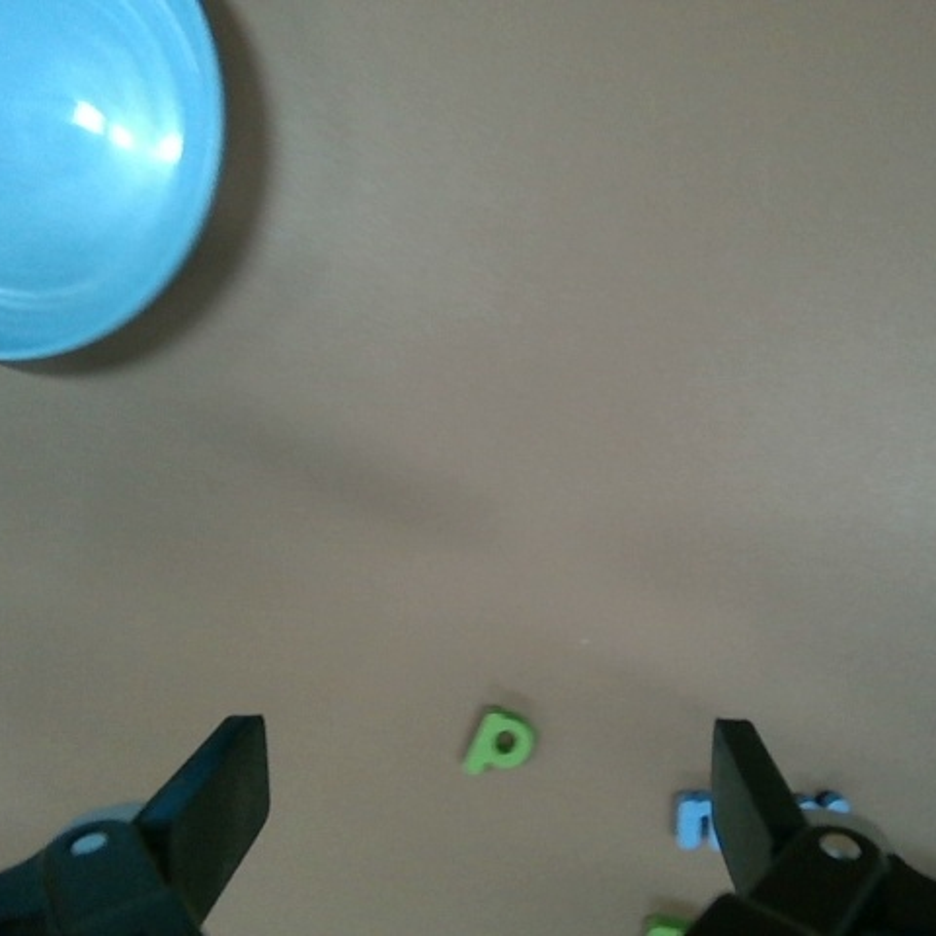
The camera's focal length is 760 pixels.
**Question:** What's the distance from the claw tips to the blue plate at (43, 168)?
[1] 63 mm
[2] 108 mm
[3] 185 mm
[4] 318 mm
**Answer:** 4

